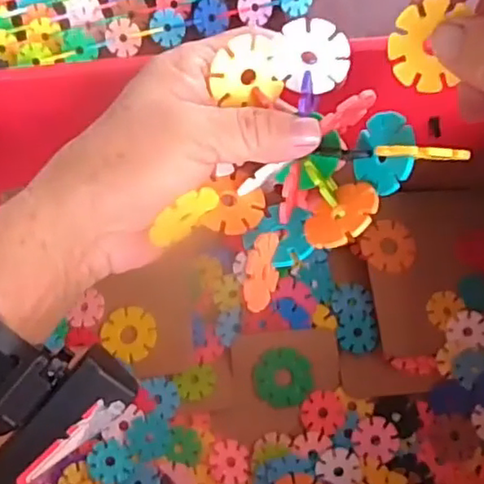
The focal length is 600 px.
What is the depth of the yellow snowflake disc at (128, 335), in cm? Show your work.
Edges: (128, 306), (128, 364)
Real span ≈ 4.4 cm
Apparent span = 364 - 306 = 58 px
Distance = focal length · real span / apparent span = 600 · 4.4 / 58 = 45.5 cm
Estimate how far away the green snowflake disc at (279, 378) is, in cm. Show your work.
Edges: (252, 377), (314, 377)
Real span ≈ 4.7 cm
Apparent span = 314 - 252 = 62 px
Distance = focal length · real span / apparent span = 600 · 4.7 / 62 = 45.5 cm
